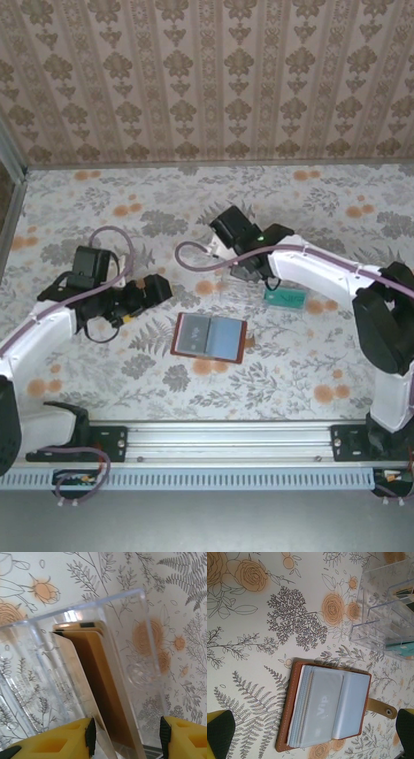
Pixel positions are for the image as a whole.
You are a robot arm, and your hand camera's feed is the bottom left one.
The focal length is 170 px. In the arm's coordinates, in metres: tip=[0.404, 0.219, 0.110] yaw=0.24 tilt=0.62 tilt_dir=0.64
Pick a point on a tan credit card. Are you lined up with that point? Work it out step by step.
Tan credit card: pixel (103, 685)
Where the gripper would land, going straight down: (128, 724)
Offset right in the image ≈ -0.012 m
Offset up in the image ≈ 0.025 m
Image right, in the arm's axes = (cos(yaw), sin(yaw)) = (cos(0.24), sin(0.24)) = (0.971, 0.238)
Image up, in the arm's axes = (-sin(yaw), cos(yaw)) = (-0.238, 0.971)
Move = offset right × image right + offset up × image up = -0.012 × (0.971, 0.238) + 0.025 × (-0.238, 0.971) = (-0.018, 0.021) m
New position = tip + move = (0.404, 0.219) + (-0.018, 0.021) = (0.386, 0.240) m
Distance to move = √((-0.018)² + 0.021²) = 0.028 m
Lined up (within 0.02 m)? 0.028 ≥ 0.02, so no
